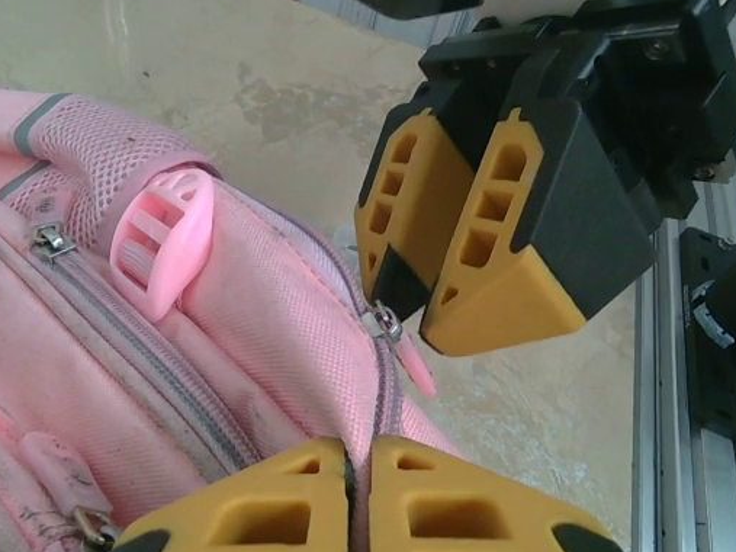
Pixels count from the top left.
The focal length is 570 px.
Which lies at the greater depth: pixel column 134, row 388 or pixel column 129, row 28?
Pixel column 129, row 28.
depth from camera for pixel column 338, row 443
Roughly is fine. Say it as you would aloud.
Eighty-seven millimetres.
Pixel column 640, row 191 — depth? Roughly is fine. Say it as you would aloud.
One hundred sixty-two millimetres.
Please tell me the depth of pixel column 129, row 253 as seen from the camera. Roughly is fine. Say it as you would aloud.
One hundred thirty-eight millimetres.
